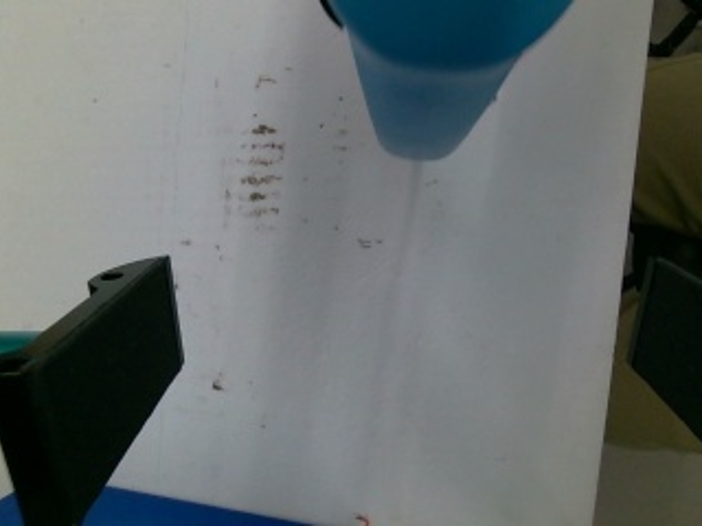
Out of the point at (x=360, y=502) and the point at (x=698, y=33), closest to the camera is the point at (x=360, y=502).
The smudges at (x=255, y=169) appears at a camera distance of 32.8 cm.
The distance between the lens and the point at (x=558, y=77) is 29.3 cm.
